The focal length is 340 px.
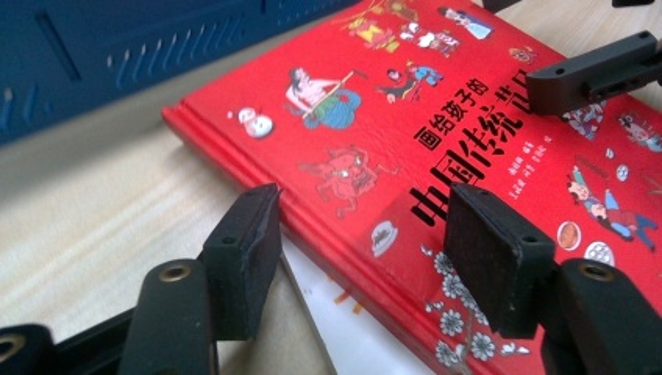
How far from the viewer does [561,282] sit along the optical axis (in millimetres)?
62

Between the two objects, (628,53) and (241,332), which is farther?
(628,53)

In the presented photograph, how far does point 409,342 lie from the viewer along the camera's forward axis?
0.100 metres

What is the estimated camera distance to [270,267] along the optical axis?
0.279 feet

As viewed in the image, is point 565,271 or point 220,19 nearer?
point 565,271

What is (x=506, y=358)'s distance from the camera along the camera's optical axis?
0.083m

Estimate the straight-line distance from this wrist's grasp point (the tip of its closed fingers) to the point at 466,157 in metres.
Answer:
0.051

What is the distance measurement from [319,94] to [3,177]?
10.9cm

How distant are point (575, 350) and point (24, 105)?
16.3cm

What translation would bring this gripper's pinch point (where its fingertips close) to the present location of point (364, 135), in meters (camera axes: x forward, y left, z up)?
(0.002, -0.002, 0.025)

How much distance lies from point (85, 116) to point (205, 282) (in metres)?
0.108

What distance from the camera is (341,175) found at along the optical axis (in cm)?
10.2

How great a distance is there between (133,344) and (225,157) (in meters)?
0.061

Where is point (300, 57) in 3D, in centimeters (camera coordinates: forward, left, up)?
(13.7, 1.2, 5.3)

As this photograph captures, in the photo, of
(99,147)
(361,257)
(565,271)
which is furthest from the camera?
(99,147)

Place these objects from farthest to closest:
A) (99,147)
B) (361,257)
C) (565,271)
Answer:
1. (99,147)
2. (361,257)
3. (565,271)

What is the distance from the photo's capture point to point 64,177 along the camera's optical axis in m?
0.116

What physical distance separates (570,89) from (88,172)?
18.7 centimetres

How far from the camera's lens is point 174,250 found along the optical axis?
0.112 metres

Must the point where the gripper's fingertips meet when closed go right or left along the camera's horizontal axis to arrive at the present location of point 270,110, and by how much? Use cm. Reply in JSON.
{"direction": "left", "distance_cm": 3.0}

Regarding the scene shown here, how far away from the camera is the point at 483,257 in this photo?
77 mm

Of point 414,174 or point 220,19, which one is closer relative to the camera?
point 414,174

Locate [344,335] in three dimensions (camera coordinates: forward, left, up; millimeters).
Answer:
(101, -4, -44)

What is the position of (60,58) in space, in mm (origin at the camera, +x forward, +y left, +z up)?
(108, 87, 42)

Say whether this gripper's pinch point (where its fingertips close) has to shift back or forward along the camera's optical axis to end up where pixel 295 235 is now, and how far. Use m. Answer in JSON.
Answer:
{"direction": "back", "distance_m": 0.018}

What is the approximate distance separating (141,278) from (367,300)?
7.1cm

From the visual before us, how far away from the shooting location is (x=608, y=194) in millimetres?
136
